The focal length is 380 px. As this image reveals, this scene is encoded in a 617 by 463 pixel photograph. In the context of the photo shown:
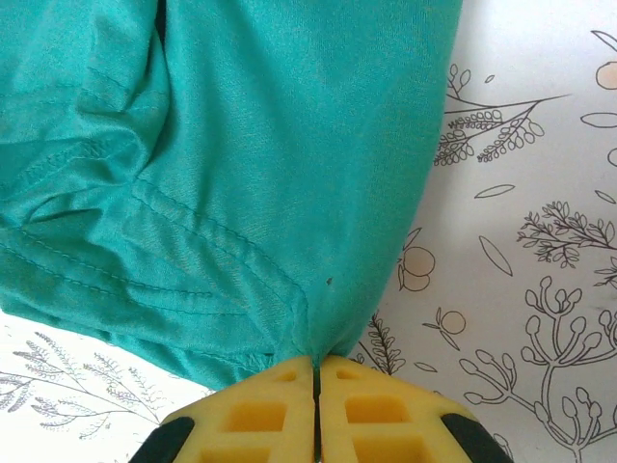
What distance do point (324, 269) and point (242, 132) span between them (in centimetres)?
5.1

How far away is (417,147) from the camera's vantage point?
0.336 ft

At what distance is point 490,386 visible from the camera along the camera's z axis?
0.362 feet

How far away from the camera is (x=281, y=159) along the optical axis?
0.390ft

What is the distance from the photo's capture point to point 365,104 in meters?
0.110

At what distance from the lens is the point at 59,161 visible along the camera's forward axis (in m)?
0.133

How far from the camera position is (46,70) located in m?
0.139

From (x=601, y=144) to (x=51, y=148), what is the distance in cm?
17.8

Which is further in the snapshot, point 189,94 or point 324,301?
point 189,94

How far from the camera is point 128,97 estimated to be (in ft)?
0.410

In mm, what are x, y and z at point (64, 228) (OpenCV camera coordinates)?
(-89, -1, 134)

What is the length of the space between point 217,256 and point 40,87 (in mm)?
96

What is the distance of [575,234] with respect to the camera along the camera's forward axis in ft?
0.347

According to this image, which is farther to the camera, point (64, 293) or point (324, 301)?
point (64, 293)

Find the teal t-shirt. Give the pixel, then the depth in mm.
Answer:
(241, 174), 121 mm

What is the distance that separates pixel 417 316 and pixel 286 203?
54 mm

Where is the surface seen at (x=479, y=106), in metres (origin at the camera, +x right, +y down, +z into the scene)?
(0.051, -0.038, 0.113)
